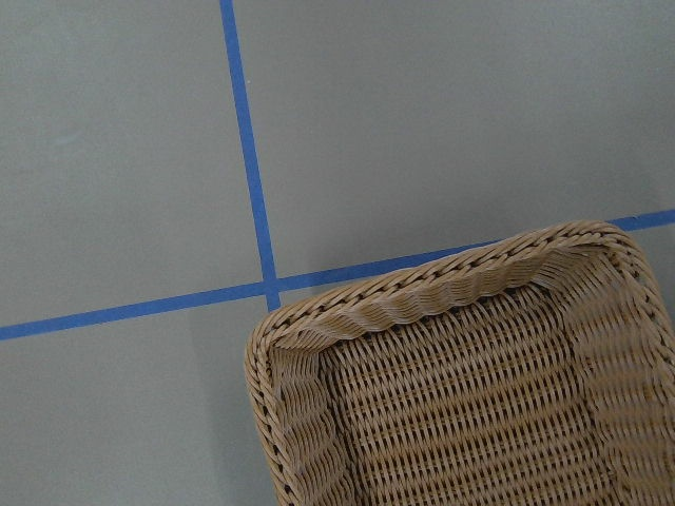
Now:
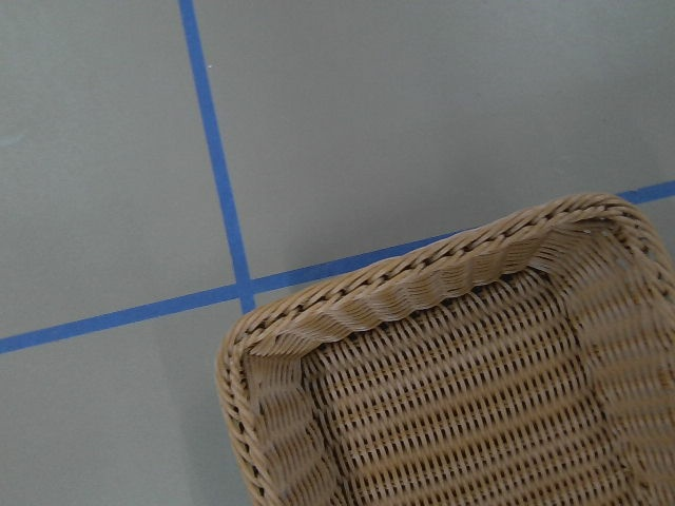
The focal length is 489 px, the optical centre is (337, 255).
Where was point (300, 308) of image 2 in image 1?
[321, 308]
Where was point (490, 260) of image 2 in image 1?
[495, 275]
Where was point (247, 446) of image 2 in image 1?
[269, 427]
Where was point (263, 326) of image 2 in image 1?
[288, 322]
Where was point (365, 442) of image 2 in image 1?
[373, 431]
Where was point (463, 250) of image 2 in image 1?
[470, 265]
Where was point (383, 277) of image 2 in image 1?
[397, 285]
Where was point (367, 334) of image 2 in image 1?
[380, 334]
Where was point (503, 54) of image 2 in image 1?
[520, 83]
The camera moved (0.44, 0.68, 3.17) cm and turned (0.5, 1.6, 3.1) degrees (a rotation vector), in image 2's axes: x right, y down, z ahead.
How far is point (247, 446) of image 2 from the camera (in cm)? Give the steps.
Same point in image 1: (269, 427)
Lens distortion: small
Corrected for the turn = (269, 427) rotated by (-0.5, -1.6, -3.1) degrees = (264, 436)
Disparity in x = 264 - 247 = 17 px
Pixels from centre = 264 - 337 = -73 px
Depth = (focal length · move right - pixels from centre · move ahead) / disparity = (489 · 0.44 - (-73) · 3.17) / 17 = (215.16 - (-231.41)) / 17 = 446.57 / 17 = 26.3 cm
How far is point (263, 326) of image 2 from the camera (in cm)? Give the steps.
Same point in image 1: (288, 322)
Lens distortion: small
Corrected for the turn = (288, 322) rotated by (-0.5, -1.6, -3.1) degrees = (278, 330)
Disparity in x = 278 - 263 = 15 px
Pixels from centre = 278 - 337 = -59 px
Depth = (focal length · move right - pixels from centre · move ahead) / disparity = (489 · 0.44 - (-59) · 3.17) / 15 = (215.16 - (-187.03)) / 15 = 402.19 / 15 = 26.8 cm
